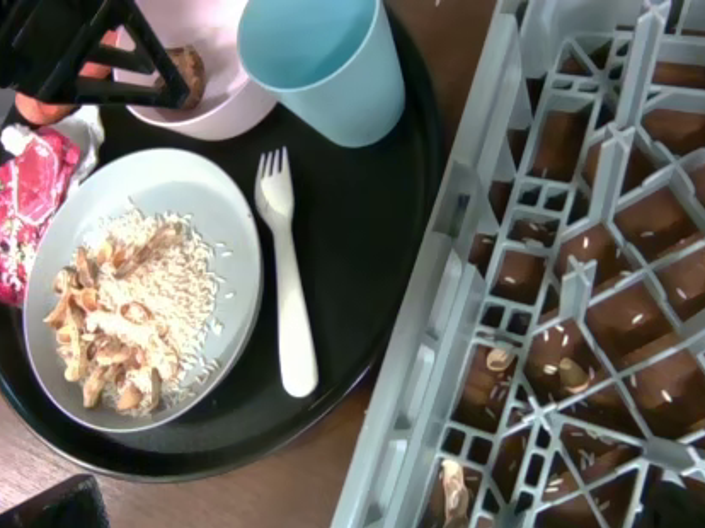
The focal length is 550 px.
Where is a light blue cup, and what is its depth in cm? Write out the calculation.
Pixel: (314, 43)
Opposite edges: (249, 74), (401, 74)
Apparent size = 401 - 249 = 152 px
True size ~ 8.1 cm
Depth = focal length * true size / apparent size = 550 * 8.1 / 152 = 29.3 cm
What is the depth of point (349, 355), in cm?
31.6
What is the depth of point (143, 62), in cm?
29.7
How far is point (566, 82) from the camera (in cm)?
29.9
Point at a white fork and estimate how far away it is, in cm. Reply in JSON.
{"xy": [273, 176], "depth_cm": 34.7}
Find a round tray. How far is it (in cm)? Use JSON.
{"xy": [363, 188], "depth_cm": 33.6}
